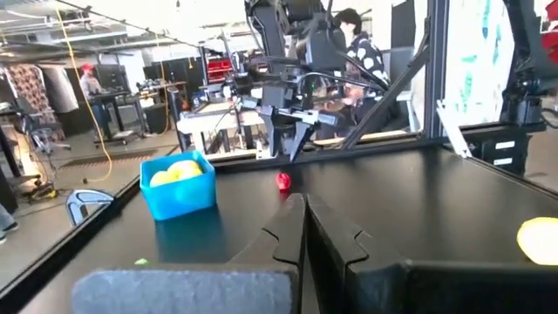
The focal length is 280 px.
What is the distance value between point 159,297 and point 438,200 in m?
0.468

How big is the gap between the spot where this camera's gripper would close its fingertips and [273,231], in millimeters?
39

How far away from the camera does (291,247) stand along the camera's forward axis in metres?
0.065

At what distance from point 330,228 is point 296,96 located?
39.1 centimetres

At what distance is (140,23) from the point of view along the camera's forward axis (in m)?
3.953

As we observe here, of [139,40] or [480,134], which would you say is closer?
[480,134]

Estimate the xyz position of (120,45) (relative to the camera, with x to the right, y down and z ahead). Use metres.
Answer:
(-2.298, -1.629, 4.016)

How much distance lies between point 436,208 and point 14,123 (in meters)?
4.487

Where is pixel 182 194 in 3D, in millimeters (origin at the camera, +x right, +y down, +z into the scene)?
(-163, 58, 468)

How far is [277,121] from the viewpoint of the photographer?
0.508 m

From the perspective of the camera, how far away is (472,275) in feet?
0.114

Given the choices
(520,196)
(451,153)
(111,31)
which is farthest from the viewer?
(111,31)

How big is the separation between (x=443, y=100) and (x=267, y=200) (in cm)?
46.4

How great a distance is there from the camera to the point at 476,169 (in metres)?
0.510

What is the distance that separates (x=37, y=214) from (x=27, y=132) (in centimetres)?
135.0

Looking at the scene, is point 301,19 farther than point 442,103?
No

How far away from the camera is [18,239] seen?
2224mm

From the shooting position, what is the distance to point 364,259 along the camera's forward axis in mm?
59

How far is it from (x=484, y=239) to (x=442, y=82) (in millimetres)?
419

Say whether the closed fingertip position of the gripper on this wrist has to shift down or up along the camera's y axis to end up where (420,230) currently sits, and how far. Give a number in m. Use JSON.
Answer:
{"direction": "down", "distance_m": 0.072}

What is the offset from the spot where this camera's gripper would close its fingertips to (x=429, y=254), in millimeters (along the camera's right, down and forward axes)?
(156, 87, 205)

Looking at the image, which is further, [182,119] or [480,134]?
[182,119]

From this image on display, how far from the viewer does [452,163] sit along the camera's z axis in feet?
1.800

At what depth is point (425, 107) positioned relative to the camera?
653 mm

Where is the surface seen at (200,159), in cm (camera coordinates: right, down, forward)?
(-16.7, 0.0, 59.0)

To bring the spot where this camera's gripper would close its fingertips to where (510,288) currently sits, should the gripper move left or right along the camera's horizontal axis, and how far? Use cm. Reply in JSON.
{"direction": "right", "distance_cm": 1.8}

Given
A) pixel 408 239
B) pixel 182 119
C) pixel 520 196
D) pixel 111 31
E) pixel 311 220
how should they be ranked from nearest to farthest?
pixel 311 220, pixel 408 239, pixel 520 196, pixel 182 119, pixel 111 31
